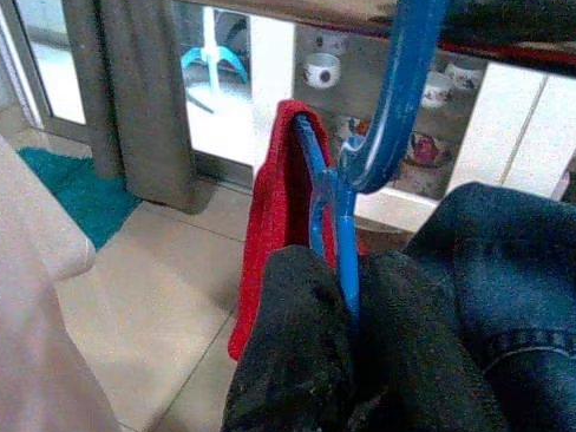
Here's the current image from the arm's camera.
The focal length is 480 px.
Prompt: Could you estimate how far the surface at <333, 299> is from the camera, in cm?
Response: About 7.3 centimetres.

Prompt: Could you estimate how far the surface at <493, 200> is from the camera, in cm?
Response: About 17.5 centimetres.

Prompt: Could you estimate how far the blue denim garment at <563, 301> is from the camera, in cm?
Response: About 13.7 centimetres.

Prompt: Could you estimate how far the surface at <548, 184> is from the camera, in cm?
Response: About 58.9 centimetres.

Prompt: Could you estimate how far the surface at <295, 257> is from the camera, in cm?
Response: About 8.4 centimetres.

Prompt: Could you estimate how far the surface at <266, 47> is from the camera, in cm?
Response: About 63.2 centimetres.

